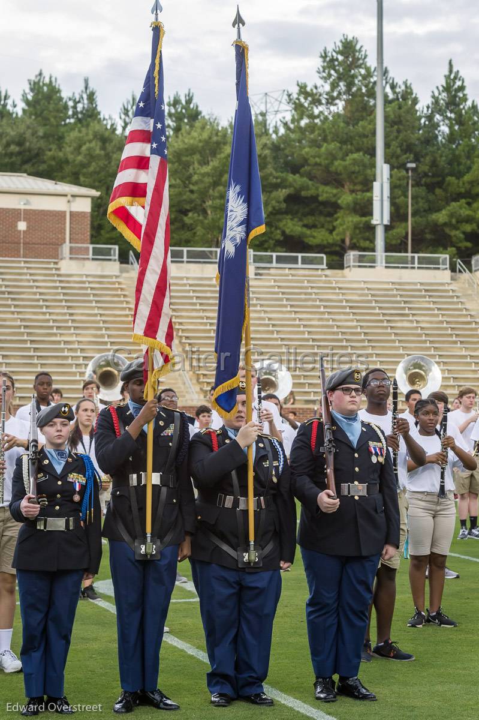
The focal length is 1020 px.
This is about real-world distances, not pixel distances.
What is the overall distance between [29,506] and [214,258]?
28.0 meters

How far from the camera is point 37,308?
3003 centimetres

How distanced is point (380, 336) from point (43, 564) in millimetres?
25400

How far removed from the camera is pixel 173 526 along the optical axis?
608cm

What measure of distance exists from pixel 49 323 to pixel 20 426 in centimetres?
2249

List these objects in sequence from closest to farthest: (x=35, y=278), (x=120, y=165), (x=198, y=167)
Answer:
1. (x=120, y=165)
2. (x=35, y=278)
3. (x=198, y=167)

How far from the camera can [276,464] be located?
630 centimetres

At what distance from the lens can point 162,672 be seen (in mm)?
6926

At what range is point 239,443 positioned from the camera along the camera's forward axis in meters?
6.01

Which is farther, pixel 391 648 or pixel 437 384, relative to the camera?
pixel 437 384

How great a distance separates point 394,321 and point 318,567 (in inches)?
1021

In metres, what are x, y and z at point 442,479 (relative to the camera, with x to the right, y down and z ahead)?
(1.65, 0.97, 8.25)

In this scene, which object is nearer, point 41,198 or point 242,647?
point 242,647

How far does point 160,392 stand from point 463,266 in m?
25.9

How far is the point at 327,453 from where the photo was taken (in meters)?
6.16

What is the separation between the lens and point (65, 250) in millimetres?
33000

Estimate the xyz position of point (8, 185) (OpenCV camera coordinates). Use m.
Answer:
(-8.65, -6.55, 38.16)

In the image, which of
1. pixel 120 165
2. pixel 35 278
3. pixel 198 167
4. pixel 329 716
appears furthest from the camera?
pixel 198 167

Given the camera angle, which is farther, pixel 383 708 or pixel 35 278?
pixel 35 278

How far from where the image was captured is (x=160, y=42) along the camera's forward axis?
6816mm

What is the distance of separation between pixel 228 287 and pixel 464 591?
16.1ft

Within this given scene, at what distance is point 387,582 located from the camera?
7.25m

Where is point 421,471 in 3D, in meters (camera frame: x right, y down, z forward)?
(1.50, 0.92, 8.39)
